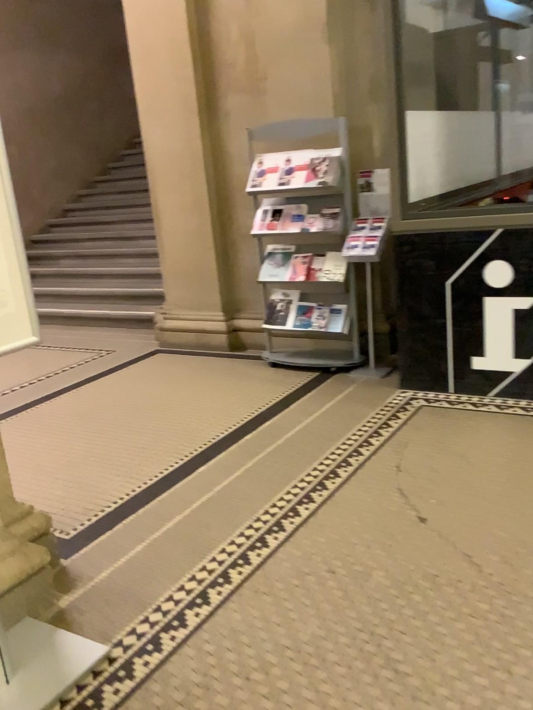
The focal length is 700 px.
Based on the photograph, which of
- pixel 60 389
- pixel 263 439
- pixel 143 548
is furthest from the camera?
pixel 60 389

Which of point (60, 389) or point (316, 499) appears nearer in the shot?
point (316, 499)

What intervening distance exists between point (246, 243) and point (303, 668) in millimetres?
3421

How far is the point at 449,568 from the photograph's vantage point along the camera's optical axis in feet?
7.75

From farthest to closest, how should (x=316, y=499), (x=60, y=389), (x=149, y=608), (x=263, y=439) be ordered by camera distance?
(x=60, y=389) → (x=263, y=439) → (x=316, y=499) → (x=149, y=608)

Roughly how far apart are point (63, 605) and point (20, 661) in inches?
12.6

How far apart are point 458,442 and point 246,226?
2.33m

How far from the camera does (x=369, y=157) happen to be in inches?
184

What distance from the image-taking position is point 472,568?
7.71 feet

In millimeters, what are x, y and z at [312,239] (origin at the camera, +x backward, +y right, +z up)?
(-4494, 296, 734)

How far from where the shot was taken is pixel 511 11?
14.1 feet

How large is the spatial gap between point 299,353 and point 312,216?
0.94 metres

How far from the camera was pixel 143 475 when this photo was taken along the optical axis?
131 inches

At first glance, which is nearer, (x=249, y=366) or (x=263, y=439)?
(x=263, y=439)

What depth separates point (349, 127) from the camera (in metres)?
4.61

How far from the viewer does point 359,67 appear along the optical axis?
4.50 m

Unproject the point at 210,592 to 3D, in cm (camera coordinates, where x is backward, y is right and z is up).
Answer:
(-236, -19, -80)

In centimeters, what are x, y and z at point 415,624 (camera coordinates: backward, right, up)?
(-210, 44, -80)

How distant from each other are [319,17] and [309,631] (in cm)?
376

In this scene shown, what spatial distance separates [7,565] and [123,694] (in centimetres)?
56

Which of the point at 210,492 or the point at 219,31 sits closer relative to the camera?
the point at 210,492

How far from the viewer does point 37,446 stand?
3820mm

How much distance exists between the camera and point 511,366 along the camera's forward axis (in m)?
3.77
